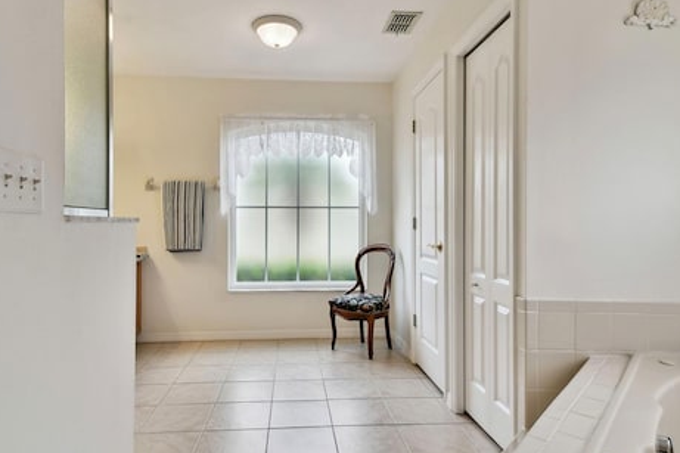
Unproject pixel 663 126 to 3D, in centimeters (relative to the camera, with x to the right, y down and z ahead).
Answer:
(133, -41, 180)

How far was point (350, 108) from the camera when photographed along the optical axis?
436 centimetres

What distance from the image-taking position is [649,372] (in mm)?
1603

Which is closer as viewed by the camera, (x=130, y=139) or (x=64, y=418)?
(x=64, y=418)

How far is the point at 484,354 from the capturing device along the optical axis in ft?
7.78

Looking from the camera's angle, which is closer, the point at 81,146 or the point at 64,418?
the point at 64,418

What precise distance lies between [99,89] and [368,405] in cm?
224

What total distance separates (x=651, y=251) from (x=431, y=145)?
1.59m

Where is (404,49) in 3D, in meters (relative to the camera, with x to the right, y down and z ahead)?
(0.53, -1.44, 3.56)

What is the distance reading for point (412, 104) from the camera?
362 centimetres

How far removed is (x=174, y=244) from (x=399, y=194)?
2131 millimetres

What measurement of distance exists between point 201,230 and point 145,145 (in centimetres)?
96

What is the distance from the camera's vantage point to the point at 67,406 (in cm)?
117

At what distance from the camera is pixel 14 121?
0.94m

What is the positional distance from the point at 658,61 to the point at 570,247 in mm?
840

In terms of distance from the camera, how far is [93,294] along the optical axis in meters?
1.32

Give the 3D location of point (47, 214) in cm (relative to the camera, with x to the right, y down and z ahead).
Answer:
(-70, -3, 108)

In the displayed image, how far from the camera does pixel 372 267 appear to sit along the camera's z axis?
174 inches

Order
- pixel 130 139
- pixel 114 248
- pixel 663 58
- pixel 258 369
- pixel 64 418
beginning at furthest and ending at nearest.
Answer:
pixel 130 139
pixel 258 369
pixel 663 58
pixel 114 248
pixel 64 418

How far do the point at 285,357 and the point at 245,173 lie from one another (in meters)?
1.74

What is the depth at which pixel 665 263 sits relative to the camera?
1822 millimetres

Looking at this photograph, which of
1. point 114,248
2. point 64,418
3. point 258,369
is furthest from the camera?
point 258,369

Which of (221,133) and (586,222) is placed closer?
(586,222)
